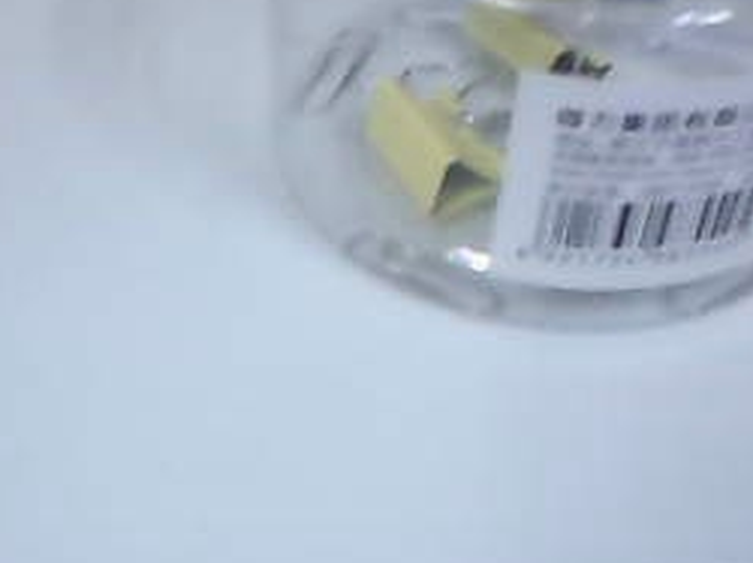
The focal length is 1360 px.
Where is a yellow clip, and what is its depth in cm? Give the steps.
Pixel: (447, 167)
Edges: (379, 83), (480, 203)
Apparent size = sqrt((480 - 379)^2 + (203 - 83)^2) = 157 px
Physical size ≈ 2.3 cm
Distance from the camera = focal length * physical size / apparent size = 1360 * 2.3 / 157 = 19.9 cm
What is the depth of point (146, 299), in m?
0.220
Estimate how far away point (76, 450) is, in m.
0.199
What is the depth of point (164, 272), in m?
0.224
